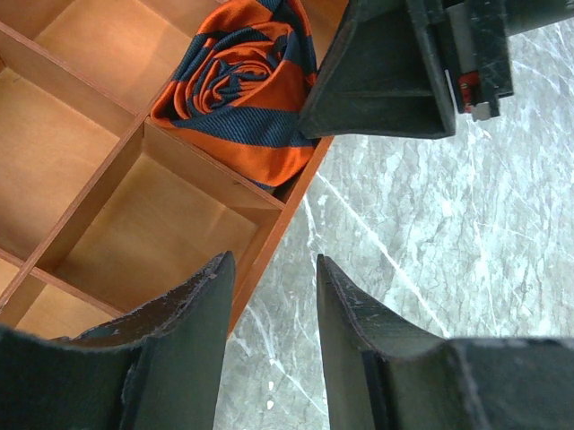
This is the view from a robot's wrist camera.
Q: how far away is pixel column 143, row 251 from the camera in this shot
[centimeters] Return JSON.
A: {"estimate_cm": 21.6}
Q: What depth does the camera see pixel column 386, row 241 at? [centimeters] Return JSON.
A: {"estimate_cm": 27.6}
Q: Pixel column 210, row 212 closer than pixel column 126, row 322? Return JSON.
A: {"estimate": false}
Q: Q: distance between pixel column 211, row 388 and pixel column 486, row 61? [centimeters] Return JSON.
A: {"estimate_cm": 13.7}
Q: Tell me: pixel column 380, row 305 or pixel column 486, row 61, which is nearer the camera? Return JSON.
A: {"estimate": "pixel column 380, row 305"}
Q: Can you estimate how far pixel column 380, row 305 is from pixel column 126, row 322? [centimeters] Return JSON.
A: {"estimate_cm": 5.8}
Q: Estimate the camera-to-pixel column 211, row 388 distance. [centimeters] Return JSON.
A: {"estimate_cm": 10.7}
